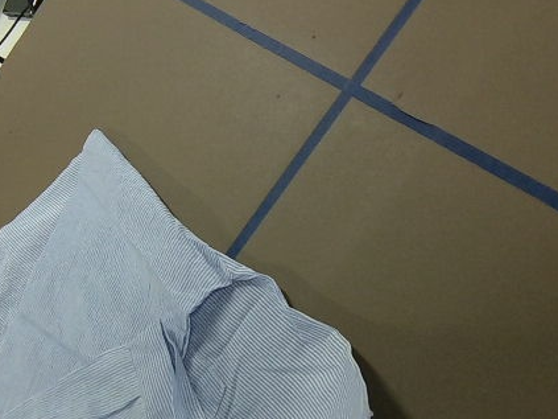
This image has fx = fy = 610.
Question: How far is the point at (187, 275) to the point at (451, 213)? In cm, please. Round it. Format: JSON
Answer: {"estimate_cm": 20}

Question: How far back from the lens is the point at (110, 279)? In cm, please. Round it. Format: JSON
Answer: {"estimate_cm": 52}

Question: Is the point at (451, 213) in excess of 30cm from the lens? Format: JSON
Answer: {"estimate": true}

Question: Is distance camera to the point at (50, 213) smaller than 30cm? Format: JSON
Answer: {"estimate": false}

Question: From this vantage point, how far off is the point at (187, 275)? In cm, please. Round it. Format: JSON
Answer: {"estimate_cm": 47}

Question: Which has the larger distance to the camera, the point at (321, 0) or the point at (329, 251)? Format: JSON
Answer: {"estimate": "point at (321, 0)"}

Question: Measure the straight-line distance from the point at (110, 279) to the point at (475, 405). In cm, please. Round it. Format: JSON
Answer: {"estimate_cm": 31}

